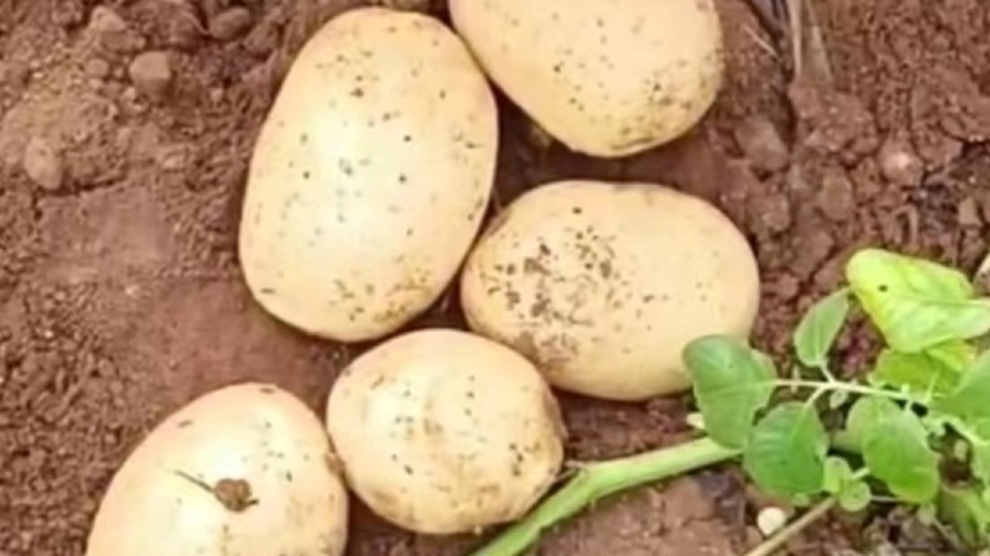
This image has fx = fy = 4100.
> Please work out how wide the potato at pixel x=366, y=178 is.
0.08 m.
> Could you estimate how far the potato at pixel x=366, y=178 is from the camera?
1.38 m.
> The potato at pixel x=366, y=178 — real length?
0.11 m.
